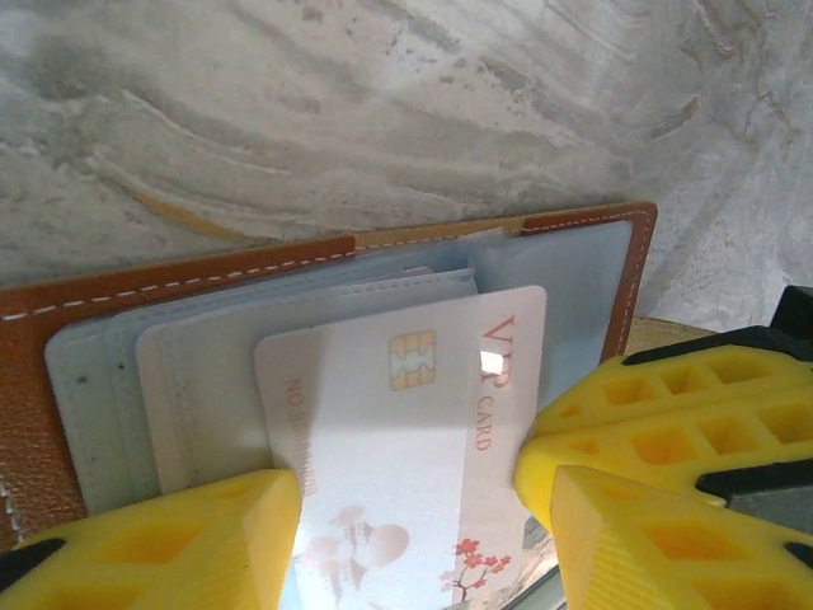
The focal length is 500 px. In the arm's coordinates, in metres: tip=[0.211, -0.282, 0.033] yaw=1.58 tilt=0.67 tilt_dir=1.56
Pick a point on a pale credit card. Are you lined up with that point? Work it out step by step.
Pale credit card: at (407, 420)
Spot straight below the gripper: (392, 467)
Offset right in the picture ~ 0.003 m
Offset up in the picture ~ 0.011 m
Picture right, in the arm's axes = (cos(yaw), sin(yaw)) = (cos(1.58), sin(1.58)) = (-0.009, 1.000)
Picture up, in the arm's axes = (-sin(yaw), cos(yaw)) = (-1.000, -0.009)
Move = offset right * picture right + offset up * picture up = 0.003 * (-0.009, 1.000) + 0.011 * (-1.000, -0.009) = (-0.011, 0.003) m
Target = tip + move = (0.211, -0.282) + (-0.011, 0.003) = (0.200, -0.279) m
Length of the move = sqrt((-0.011)**2 + 0.003**2) = 0.011 m
Lined up (within 0.02 m)? 0.011 < 0.02, so yes
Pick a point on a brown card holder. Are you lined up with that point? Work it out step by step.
Brown card holder: at (191, 273)
Spot straight below the gripper: (392, 467)
Offset right in the picture ~ -0.027 m
Offset up in the picture ~ 0.045 m
Picture right, in the arm's axes = (cos(yaw), sin(yaw)) = (cos(1.58), sin(1.58)) = (-0.009, 1.000)
Picture up, in the arm's axes = (-sin(yaw), cos(yaw)) = (-1.000, -0.009)
Move = offset right * picture right + offset up * picture up = -0.027 * (-0.009, 1.000) + 0.045 * (-1.000, -0.009) = (-0.045, -0.027) m
Target = tip + move = (0.211, -0.282) + (-0.045, -0.027) = (0.166, -0.309) m
Length of the move = sqrt((-0.045)**2 + (-0.027)**2) = 0.052 m
Lined up (within 0.02 m)? 0.052 >= 0.02, so no
